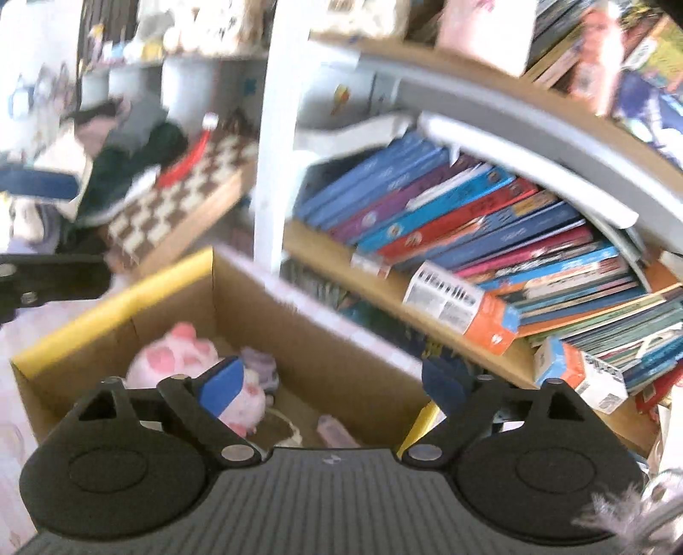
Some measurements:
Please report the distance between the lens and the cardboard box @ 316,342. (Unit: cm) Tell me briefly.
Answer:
24.3 cm or so.
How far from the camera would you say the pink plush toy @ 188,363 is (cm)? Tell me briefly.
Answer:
About 19.8 cm.
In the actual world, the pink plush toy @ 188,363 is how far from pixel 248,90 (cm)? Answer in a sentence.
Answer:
That's roughly 74.6 cm.
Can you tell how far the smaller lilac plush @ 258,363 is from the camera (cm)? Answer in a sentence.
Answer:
It's 27.4 cm away.
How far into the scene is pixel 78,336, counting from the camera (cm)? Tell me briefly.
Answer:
Roughly 18.8 cm from the viewpoint.
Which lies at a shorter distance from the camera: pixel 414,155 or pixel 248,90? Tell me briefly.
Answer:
Going with pixel 414,155.
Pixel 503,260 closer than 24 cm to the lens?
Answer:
no
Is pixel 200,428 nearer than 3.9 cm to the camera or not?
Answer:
no
